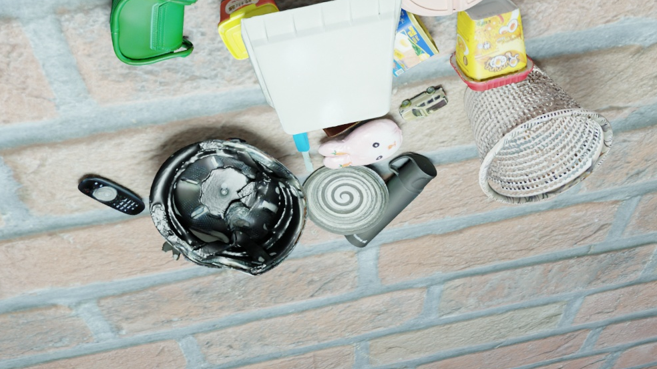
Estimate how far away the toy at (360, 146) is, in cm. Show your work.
Opposite edges: (324, 164), (400, 129)
True size across the line of sight: about 15.8 cm
Apparent size = sqrt((400 - 324)^2 + (164 - 129)^2) = 84 px
Focal length: about 610 px
Depth = focal length * true size / apparent size = 610 * 15.8 / 84 = 114.7 cm
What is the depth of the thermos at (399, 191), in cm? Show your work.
Opposite edges: (425, 156), (347, 240)
True size across the line of sight: about 24.1 cm
Apparent size = sqrt((425 - 347)^2 + (240 - 156)^2) = 115 px
Depth = focal length * true size / apparent size = 610 * 24.1 / 115 = 127.8 cm
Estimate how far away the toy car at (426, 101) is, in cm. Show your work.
Opposite edges: (400, 115), (445, 92)
True size across the line of sight: about 9.3 cm
Apparent size = sqrt((445 - 400)^2 + (115 - 92)^2) = 51 px
Depth = focal length * true size / apparent size = 610 * 9.3 / 51 = 111.2 cm
